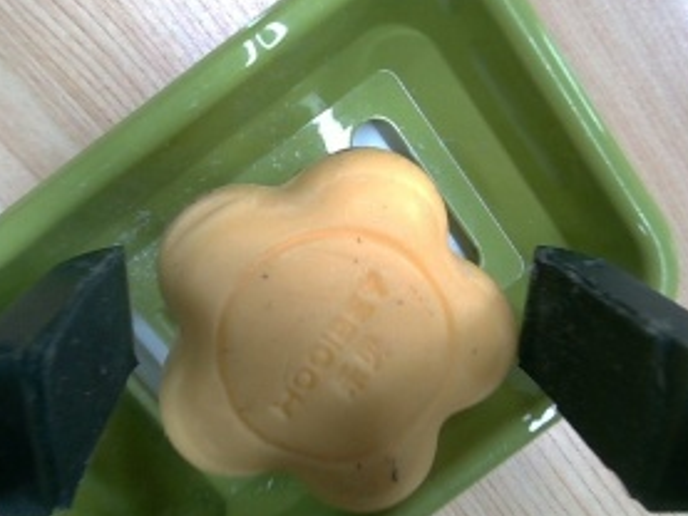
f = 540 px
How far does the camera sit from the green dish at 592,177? 9.5 cm.
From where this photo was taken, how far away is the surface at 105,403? 7.9 cm.
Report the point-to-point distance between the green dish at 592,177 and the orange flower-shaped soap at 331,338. 5.4 cm.
